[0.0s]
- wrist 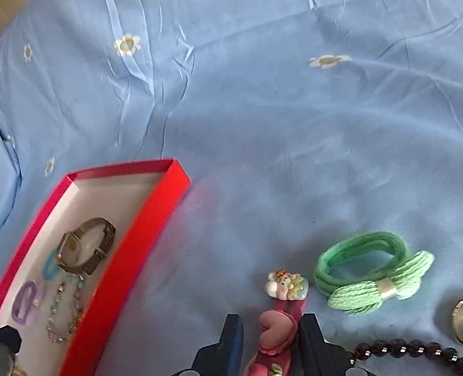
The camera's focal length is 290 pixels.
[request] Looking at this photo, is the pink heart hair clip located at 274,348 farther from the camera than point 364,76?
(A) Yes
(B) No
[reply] (B)
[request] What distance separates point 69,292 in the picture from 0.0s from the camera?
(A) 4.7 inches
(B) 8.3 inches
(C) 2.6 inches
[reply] (B)
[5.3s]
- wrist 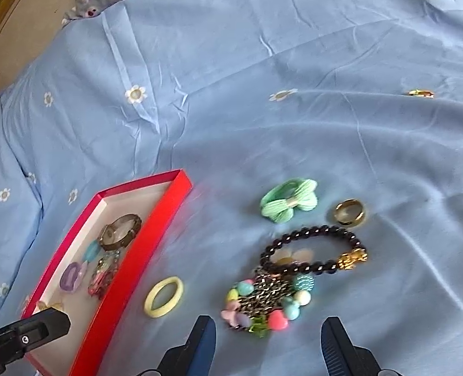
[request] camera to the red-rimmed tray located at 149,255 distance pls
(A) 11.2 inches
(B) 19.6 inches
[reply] (A)
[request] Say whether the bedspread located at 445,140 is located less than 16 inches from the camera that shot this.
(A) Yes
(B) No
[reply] (A)
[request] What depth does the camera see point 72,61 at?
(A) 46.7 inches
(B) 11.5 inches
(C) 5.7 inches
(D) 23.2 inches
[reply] (D)
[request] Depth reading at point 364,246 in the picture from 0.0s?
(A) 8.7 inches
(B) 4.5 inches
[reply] (B)
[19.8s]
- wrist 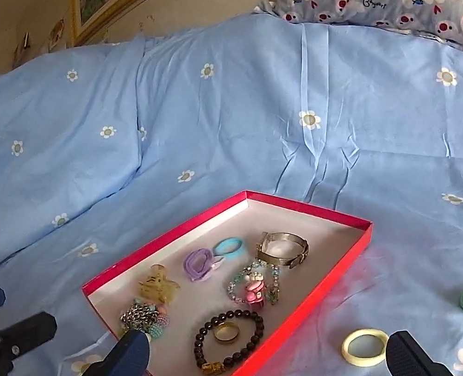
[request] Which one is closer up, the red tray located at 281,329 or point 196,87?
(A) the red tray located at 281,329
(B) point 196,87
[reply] (A)
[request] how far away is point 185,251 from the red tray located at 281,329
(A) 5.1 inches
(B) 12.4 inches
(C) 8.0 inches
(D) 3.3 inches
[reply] (C)
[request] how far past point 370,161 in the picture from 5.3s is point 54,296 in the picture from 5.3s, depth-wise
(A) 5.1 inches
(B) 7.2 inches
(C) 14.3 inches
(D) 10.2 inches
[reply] (A)
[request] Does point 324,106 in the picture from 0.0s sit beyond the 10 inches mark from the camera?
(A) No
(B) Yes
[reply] (A)
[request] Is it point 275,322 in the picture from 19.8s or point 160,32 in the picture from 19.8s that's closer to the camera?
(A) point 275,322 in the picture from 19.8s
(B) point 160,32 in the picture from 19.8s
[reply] (A)
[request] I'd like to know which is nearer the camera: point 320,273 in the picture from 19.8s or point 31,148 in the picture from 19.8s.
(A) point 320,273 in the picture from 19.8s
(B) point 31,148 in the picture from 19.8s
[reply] (A)
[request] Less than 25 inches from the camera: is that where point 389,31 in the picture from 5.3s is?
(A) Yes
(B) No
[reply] (A)
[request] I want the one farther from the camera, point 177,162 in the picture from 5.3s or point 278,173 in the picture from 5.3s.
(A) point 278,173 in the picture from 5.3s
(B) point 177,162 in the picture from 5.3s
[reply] (B)
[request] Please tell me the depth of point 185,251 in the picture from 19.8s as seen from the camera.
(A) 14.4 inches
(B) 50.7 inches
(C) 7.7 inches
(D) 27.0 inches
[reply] (A)
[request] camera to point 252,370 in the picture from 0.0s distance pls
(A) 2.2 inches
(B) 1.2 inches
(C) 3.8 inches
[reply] (C)
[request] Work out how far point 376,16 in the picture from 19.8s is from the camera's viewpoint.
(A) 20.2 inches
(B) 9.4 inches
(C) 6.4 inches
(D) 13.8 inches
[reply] (A)
